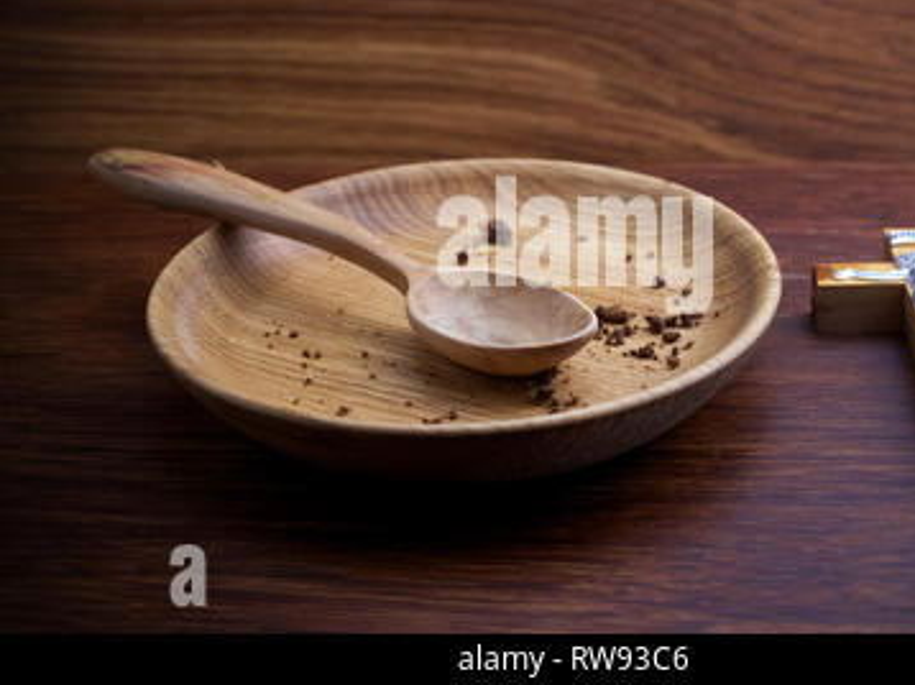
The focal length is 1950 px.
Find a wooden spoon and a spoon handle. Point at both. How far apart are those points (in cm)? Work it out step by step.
Wooden spoon: pixel (433, 302), depth ≈ 60.9 cm
Spoon handle: pixel (249, 208), depth ≈ 63.5 cm
Offset in the image plane ≈ 6.9 cm
Depth offset = 63.5 - 60.9 = 2.6 cm
Straight-line distance = sqrt(offset in the image plane^2 + depth offset^2) = sqrt(6.9^2 + 2.6^2) = 7.4 cm
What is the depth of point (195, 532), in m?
0.538
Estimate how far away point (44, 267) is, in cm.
68.9
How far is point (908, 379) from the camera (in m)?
0.601
